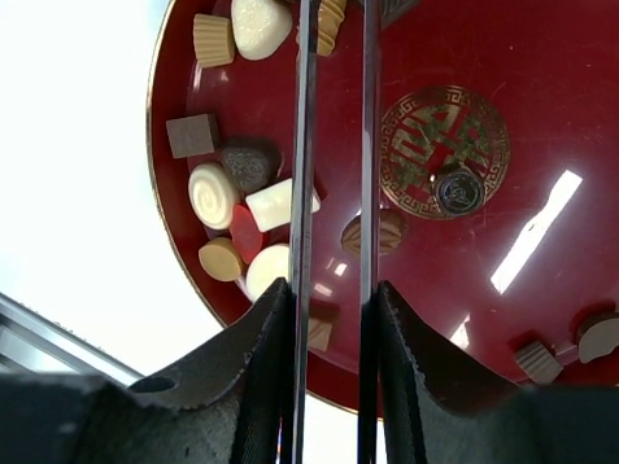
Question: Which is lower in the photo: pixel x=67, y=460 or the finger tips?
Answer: pixel x=67, y=460

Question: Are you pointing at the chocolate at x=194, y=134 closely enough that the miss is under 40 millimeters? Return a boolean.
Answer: false

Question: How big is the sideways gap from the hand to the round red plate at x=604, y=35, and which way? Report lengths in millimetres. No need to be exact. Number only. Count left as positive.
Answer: -126

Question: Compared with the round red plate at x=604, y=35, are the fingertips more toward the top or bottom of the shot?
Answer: bottom

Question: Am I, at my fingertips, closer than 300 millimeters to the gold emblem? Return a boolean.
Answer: true

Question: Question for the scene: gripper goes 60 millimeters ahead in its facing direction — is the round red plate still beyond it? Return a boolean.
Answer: true

